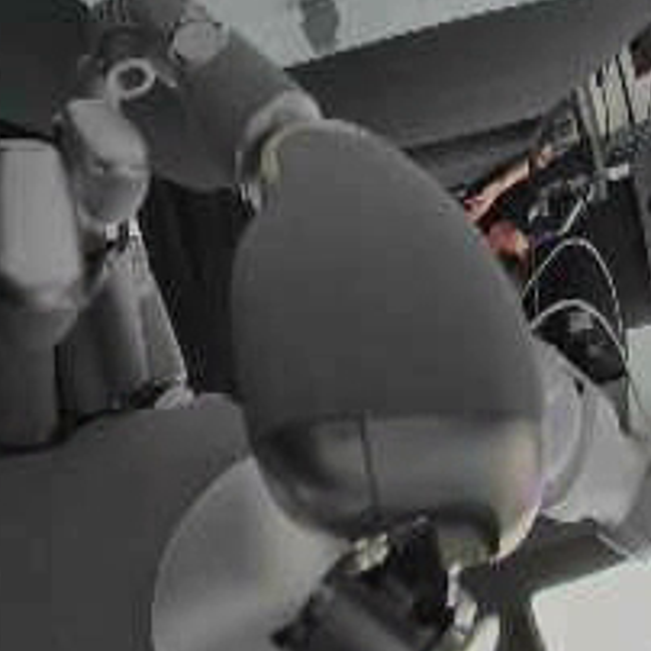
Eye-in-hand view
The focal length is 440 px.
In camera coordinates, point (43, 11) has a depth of 0.15 metres.
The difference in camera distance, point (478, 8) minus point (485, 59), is -0.10 metres.
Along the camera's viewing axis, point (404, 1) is 0.22 metres out.
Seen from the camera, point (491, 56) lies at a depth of 0.34 metres.
